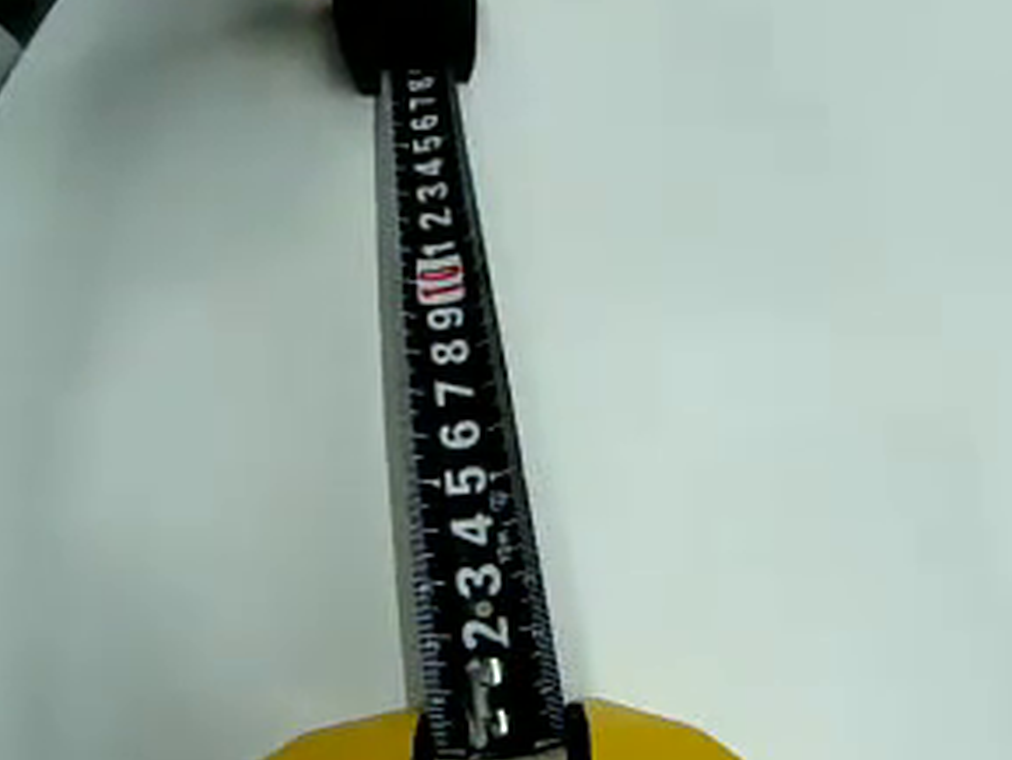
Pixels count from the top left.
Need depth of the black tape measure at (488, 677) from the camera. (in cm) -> About 12 cm.
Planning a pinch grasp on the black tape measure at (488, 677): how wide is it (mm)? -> About 24 mm.
